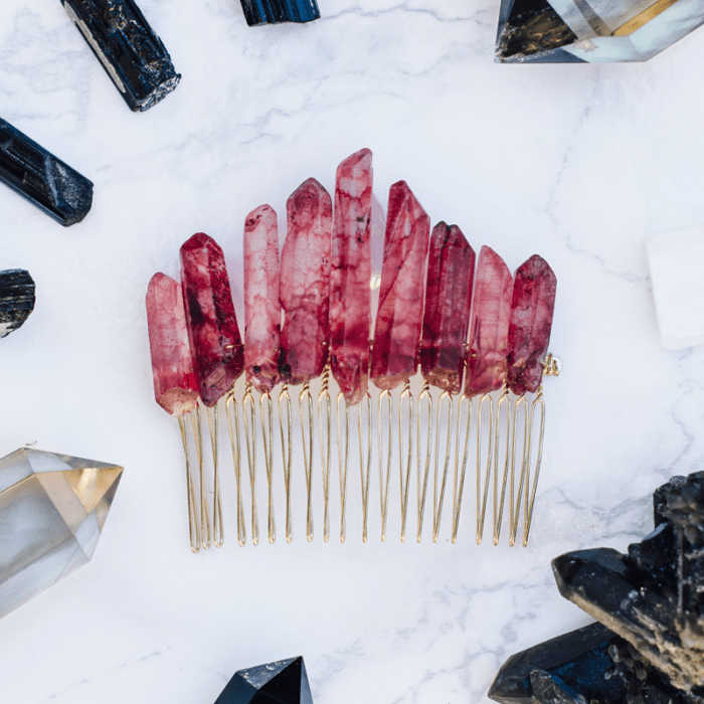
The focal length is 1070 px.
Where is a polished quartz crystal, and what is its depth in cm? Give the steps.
Position in the image: (352, 276)
Endpoints: (348, 402), (356, 153)
Size in pixels = √((356 − 348)² + (402 − 153)²) = 249 px
Physical size ≈ 5.3 cm
Distance from the camera = focal length × physical size ÷ size in pixels = 1070 × 5.3 ÷ 249 = 22.8 cm
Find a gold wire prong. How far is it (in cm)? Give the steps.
Position in the image: (189, 490)
Endpoints: (182, 415), (196, 551)
Size in pixels = √((196 − 182)² + (551 − 415)²) = 137 px
Physical size ≈ 3.1 cm
Distance from the camera = focal length × physical size ÷ size in pixels = 1070 × 3.1 ÷ 137 = 24.2 cm
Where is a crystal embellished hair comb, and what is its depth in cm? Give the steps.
Position in the image: (343, 354)
Endpoints: (150, 339), (542, 393)
Size in pixels = √((542 − 150)² + (393 − 339)²) = 396 px
Physical size ≈ 8.6 cm
Distance from the camera = focal length × physical size ÷ size in pixels = 1070 × 8.6 ÷ 396 = 23.2 cm
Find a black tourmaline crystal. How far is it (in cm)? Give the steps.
Position in the image: (269, 684)
Endpoints: (222, 691), (307, 679)
Size in pixels = √((307 − 222)² + (691 − 679)²) = 86 px
Physical size ≈ 1.9 cm
Distance from the camera = focal length × physical size ÷ size in pixels = 1070 × 1.9 ÷ 86 = 23.6 cm
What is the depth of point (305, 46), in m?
0.246
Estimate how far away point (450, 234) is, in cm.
22.8
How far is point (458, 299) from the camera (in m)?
0.228
